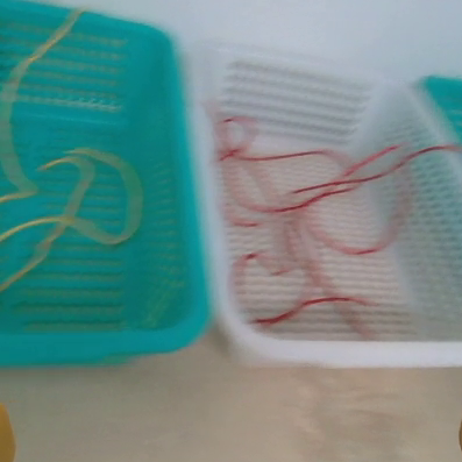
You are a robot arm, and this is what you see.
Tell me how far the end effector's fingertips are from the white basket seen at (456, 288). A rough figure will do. 37 centimetres.
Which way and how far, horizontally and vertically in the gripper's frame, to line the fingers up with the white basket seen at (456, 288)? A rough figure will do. Right by 20 centimetres; down by 14 centimetres.
